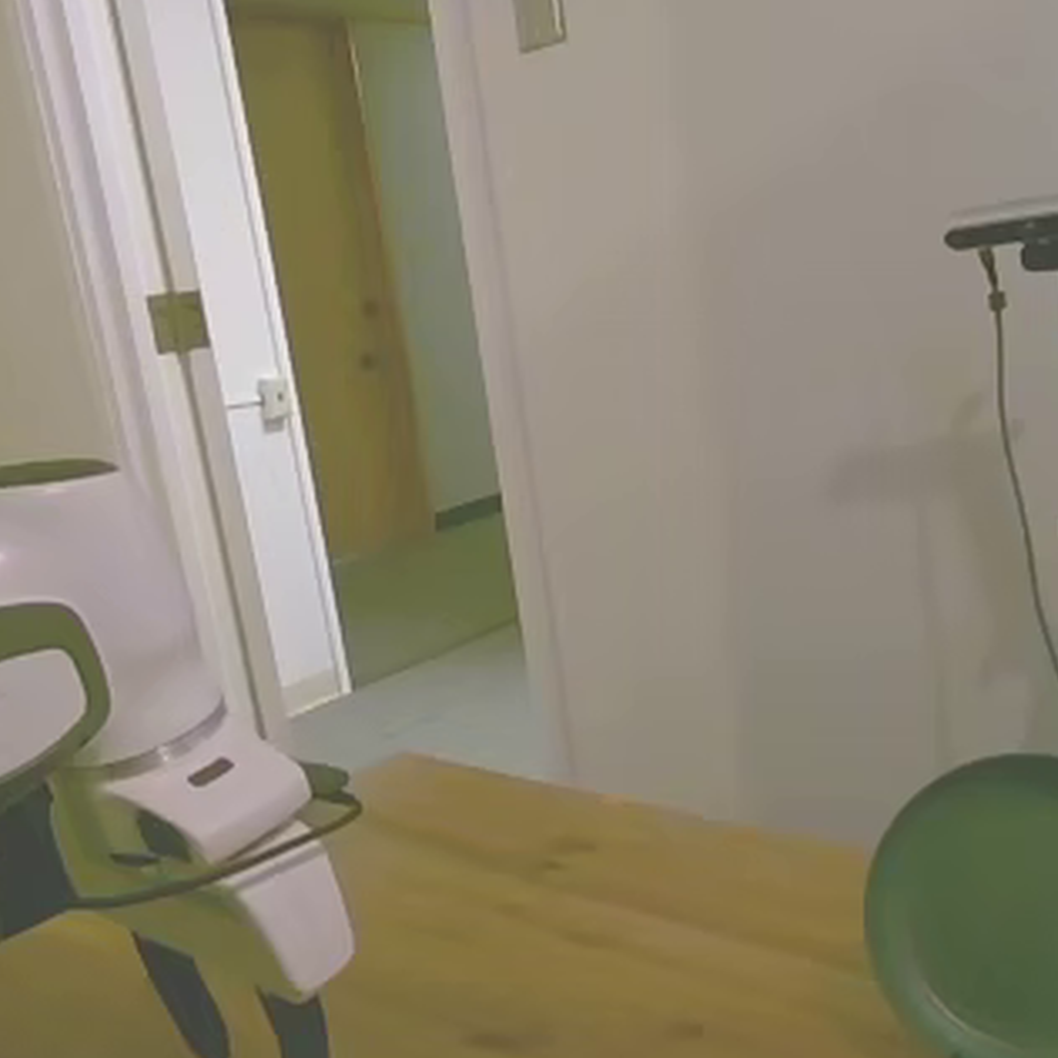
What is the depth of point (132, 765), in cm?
60.1
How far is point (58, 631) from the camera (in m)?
0.548
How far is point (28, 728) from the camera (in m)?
0.538
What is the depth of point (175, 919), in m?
0.658
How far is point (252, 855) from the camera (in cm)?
59.8
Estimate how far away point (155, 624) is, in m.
0.595
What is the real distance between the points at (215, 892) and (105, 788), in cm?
7.1
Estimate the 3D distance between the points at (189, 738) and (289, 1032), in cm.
16.0
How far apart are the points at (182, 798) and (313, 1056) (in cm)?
16.9
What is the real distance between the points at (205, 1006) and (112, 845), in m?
0.162
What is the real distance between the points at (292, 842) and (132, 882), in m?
0.121
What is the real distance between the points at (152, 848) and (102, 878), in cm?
11.7
